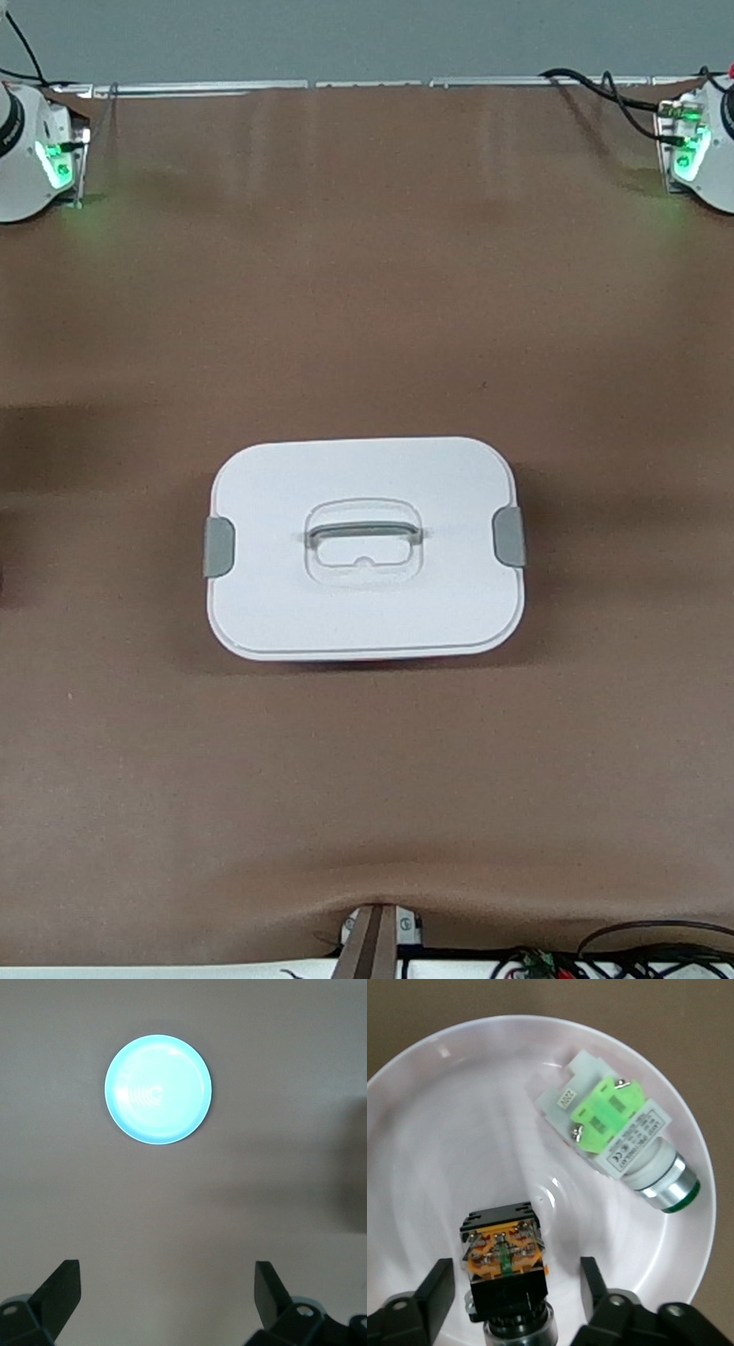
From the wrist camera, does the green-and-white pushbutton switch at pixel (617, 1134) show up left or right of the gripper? right
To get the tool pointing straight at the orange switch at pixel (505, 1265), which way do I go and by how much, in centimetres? left 0.3cm / up 1.9cm
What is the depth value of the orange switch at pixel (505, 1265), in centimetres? approx. 12.8cm
